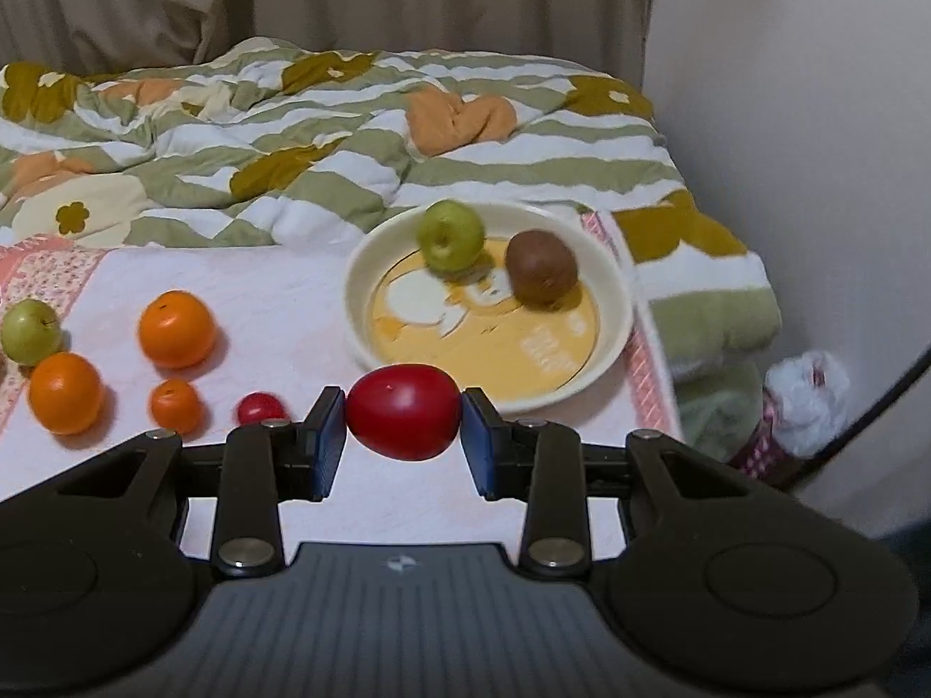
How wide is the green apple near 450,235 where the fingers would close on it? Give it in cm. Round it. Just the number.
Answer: 5
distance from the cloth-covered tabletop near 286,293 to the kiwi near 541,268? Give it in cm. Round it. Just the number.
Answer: 19
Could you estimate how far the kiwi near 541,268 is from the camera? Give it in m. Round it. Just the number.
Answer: 0.35
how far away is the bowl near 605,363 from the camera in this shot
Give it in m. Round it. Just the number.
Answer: 0.29
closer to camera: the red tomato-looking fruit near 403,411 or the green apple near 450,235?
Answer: red tomato-looking fruit
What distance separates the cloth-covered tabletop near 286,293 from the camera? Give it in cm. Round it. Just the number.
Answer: 40
